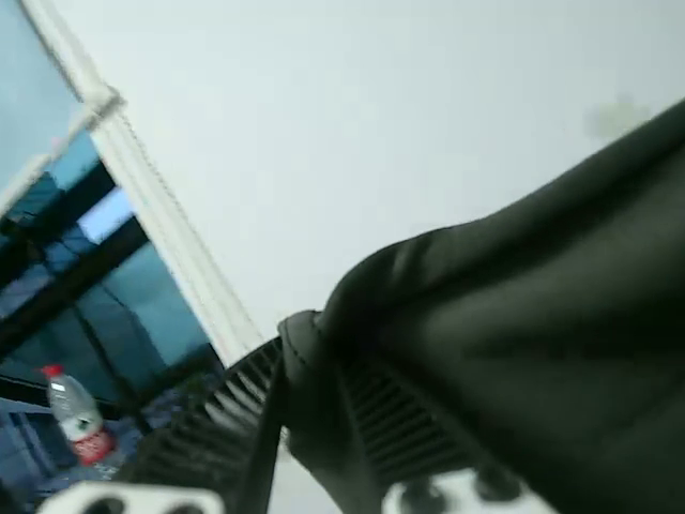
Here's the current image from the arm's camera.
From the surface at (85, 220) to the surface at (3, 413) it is 890 millimeters.
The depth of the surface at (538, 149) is 591 millimeters.
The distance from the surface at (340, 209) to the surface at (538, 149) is 256 millimeters.
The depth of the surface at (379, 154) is 633 millimeters.
